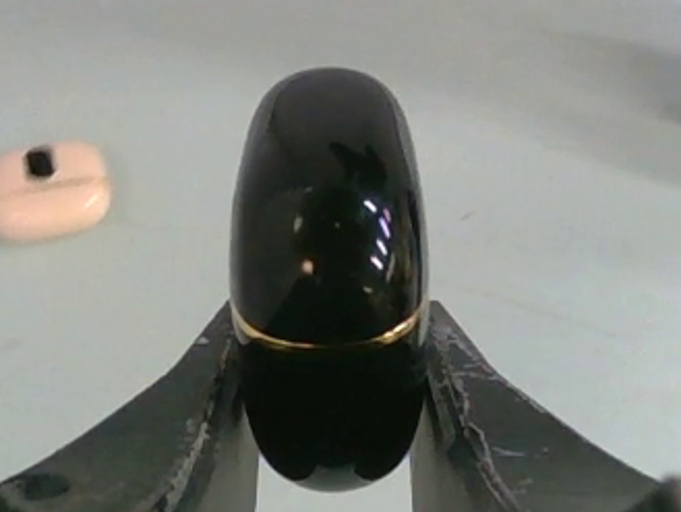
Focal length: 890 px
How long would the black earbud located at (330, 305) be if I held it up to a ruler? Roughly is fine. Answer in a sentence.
It's 5 centimetres long.
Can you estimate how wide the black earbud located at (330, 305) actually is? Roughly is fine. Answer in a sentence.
I'd put it at 2 centimetres.
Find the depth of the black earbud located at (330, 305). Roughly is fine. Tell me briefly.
About 10 centimetres from the camera.
